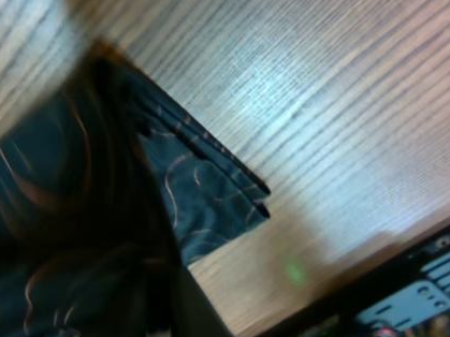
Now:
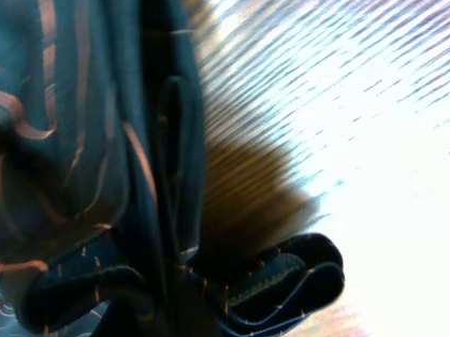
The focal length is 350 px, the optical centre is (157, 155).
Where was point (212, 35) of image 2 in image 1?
[214, 38]
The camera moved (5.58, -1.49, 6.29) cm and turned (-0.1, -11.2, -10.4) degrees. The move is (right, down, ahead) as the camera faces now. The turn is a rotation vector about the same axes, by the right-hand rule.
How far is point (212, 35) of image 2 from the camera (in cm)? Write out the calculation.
Match in image 1: (214, 38)
Lens distortion: small
With the camera's turn undone = (214, 38) rotated by (0.1, 11.2, 10.4) degrees = (309, 50)
Shift in x = 309 − 212 = 97 px
Pixels from centre = 309 − 157 = 152 px
Depth = (focal length × move right − pixels from centre × move ahead) / shift = (350 × 5.58 − 152 × 6.29) / 97 = (1953 − 956.08) / 97 = 996.92 / 97 = 10.3 cm
